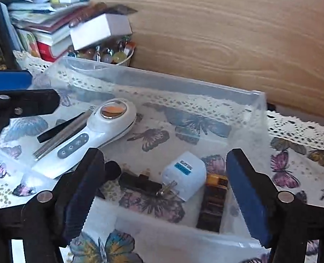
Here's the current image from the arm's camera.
depth of the dark brown block at 213,205
A rough figure will do. Answer: 21 centimetres
The silver metal pen at 61,135 and the white plug at 184,175: which is further from the camera? Answer: the silver metal pen
Check which of the spot at 118,105 and the spot at 47,49 is farther from the camera. Answer: the spot at 47,49
i need the depth for the spot at 61,47
A rough figure will do. Answer: 31 centimetres
Depth of the small black adapter at 139,182 from the viewer? A rough figure will do. Answer: 23 centimetres
